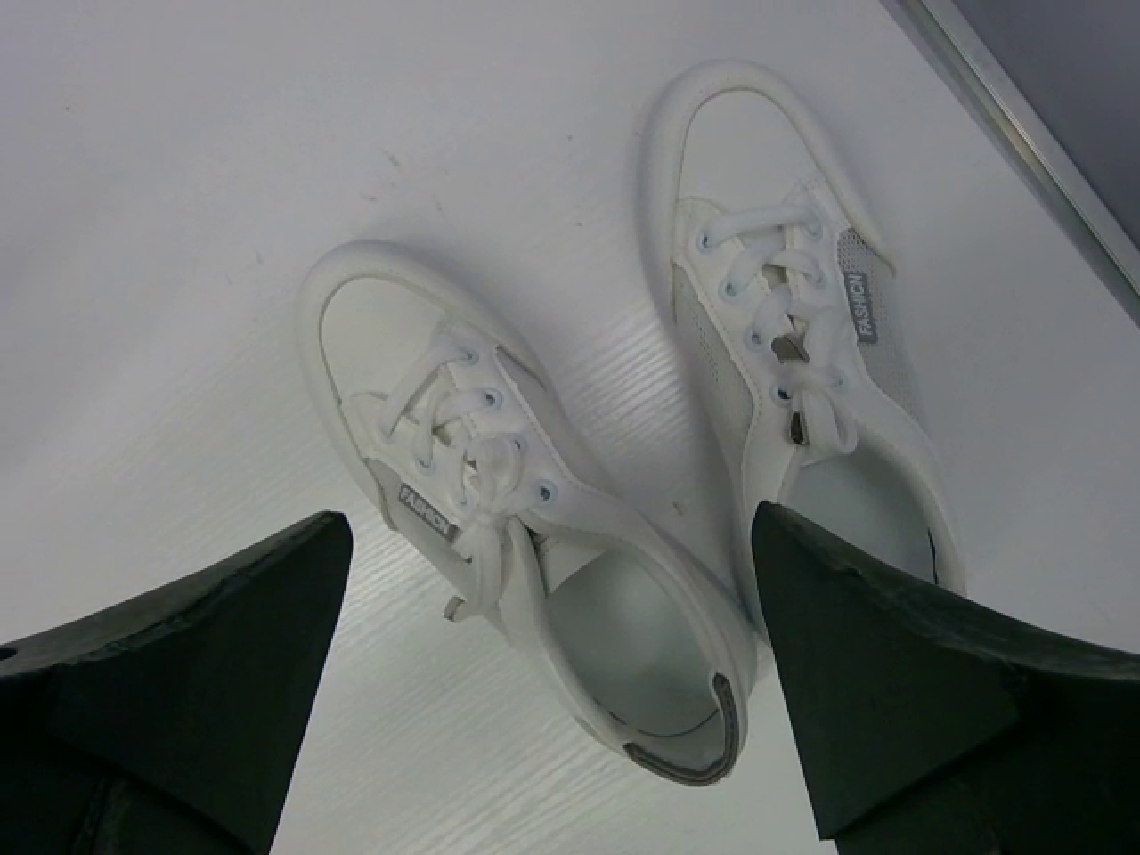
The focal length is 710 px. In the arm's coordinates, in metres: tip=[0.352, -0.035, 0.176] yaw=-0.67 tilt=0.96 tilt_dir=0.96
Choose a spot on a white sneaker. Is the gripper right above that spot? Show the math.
White sneaker: pixel (440, 410)
Where the gripper would land: (580, 513)
Gap right in the image ≈ -0.048 m
Gap up in the image ≈ 0.035 m
Image right, in the arm's axes = (cos(yaw), sin(yaw)) = (cos(-0.67), sin(-0.67)) = (0.784, -0.621)
Image up, in the arm's axes = (-sin(yaw), cos(yaw)) = (0.621, 0.784)
Move = gap right · image right + gap up · image up = -0.048 · (0.784, -0.621) + 0.035 · (0.621, 0.784) = (-0.016, 0.057) m
Goal = tip + move = (0.352, -0.035) + (-0.016, 0.057) = (0.336, 0.022) m
Length of the move = √((-0.016)² + 0.057²) = 0.059 m
Lined up (within 0.02 m)? 0.059 ≥ 0.02, so no
